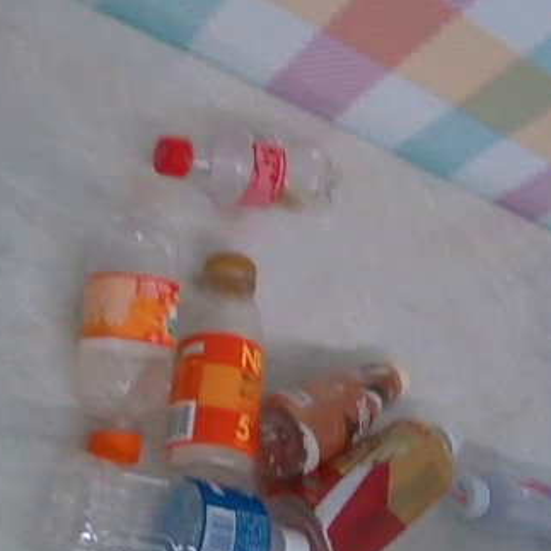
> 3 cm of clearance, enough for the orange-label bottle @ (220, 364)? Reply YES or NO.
NO
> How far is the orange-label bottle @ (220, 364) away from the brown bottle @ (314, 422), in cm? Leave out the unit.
7.4
